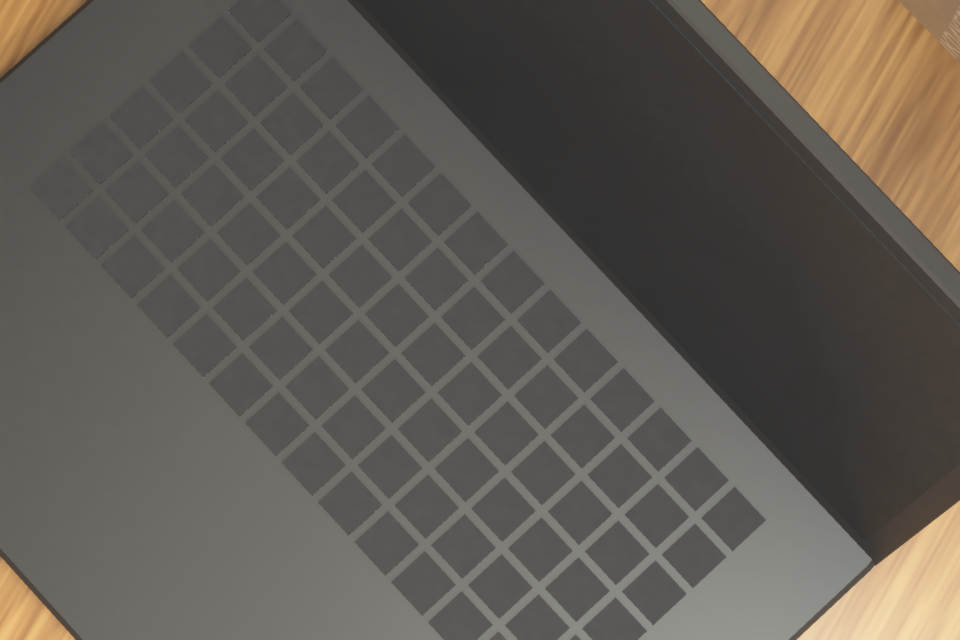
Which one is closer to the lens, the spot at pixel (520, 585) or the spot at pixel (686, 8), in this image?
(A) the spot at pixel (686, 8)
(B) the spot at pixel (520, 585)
A
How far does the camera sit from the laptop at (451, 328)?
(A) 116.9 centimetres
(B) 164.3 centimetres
A
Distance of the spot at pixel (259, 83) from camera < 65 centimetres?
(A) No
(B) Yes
A
